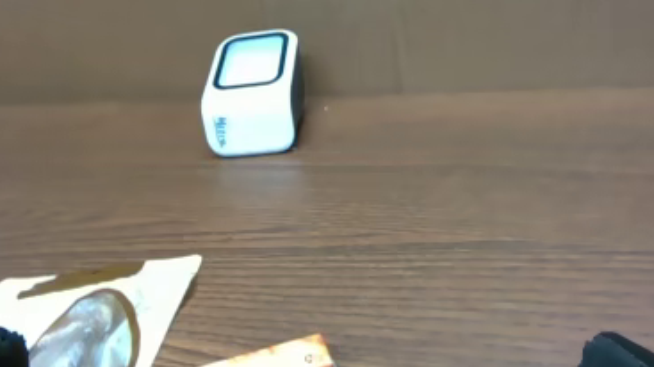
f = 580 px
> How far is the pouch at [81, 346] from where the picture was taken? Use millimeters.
I'd say 366 millimeters.
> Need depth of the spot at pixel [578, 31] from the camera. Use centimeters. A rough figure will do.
It's 56 centimeters away.
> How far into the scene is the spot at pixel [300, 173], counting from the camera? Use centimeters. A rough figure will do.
I'd say 53 centimeters.
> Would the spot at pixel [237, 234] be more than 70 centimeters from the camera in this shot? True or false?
false
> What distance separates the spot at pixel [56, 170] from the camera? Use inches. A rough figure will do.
Maybe 24 inches.
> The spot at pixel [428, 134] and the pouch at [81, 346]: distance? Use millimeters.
About 351 millimeters, straight-line.
